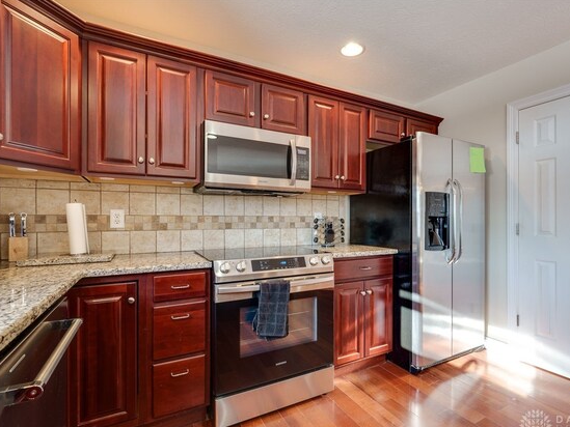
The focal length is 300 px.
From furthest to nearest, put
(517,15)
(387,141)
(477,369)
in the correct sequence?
(387,141) > (477,369) > (517,15)

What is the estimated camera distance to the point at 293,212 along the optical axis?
272 cm

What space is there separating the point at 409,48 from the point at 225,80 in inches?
56.8

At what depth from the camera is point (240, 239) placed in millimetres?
2481

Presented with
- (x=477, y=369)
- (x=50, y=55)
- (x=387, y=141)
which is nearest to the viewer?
(x=50, y=55)

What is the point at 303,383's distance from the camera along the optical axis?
6.31 feet

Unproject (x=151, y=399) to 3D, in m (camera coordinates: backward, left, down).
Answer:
(-1.63, 0.71, 0.99)

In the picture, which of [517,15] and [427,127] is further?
[427,127]

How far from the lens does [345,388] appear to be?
2.09 meters

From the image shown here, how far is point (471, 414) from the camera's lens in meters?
1.72

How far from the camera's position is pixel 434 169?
2.27m

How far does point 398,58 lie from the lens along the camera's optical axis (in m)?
2.45

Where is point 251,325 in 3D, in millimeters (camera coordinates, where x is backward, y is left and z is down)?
(-1784, 193, 670)

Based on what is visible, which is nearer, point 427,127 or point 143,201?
point 143,201

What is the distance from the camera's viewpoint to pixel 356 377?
7.30 feet

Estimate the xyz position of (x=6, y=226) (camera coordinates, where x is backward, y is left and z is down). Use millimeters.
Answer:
(-1865, 1631, 78)

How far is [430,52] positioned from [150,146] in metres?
2.23

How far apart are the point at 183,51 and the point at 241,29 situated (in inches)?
19.0

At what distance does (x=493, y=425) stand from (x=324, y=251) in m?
1.42

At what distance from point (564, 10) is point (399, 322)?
2.41 meters

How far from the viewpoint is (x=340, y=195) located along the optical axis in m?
2.93

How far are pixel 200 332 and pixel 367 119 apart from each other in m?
2.16

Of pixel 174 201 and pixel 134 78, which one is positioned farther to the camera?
pixel 174 201
